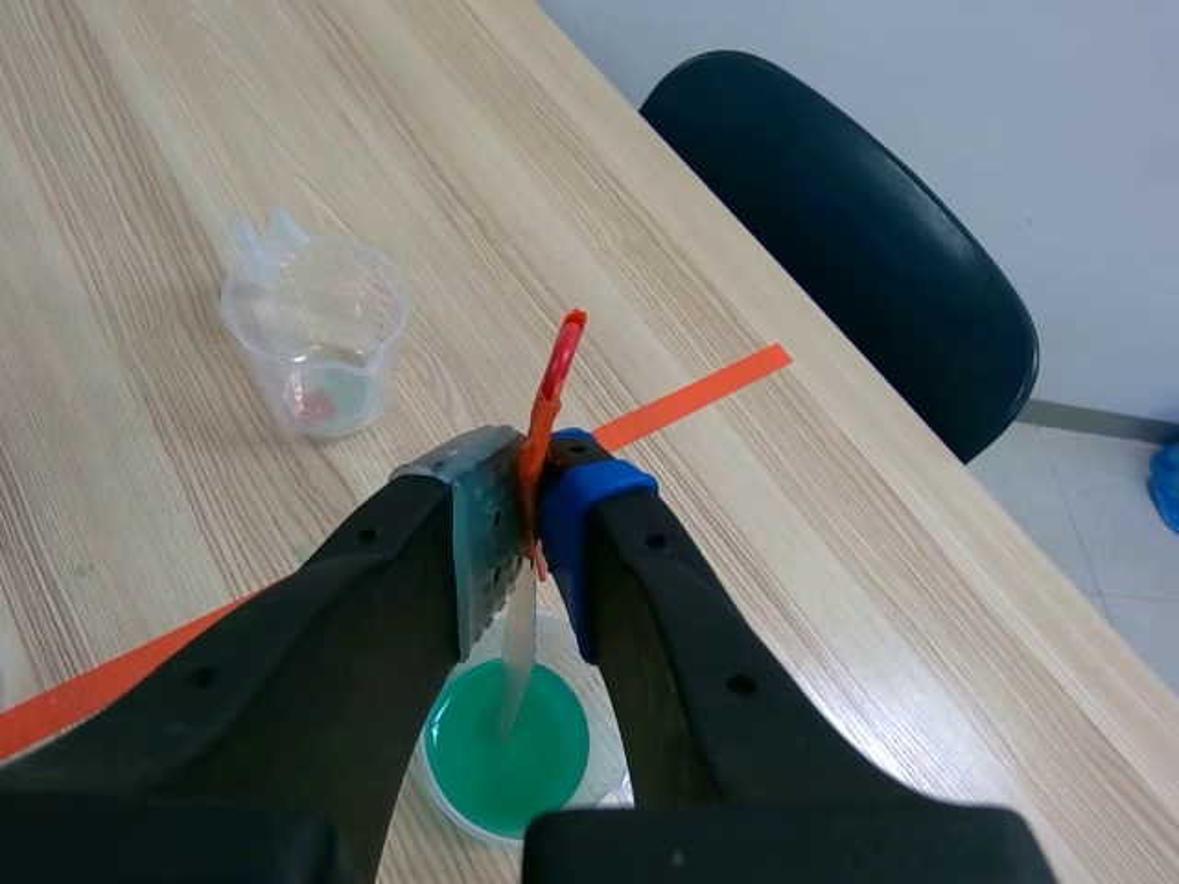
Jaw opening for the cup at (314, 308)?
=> 88 millimetres
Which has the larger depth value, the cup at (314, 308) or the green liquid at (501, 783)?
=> the cup
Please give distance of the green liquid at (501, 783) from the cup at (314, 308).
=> 316 millimetres
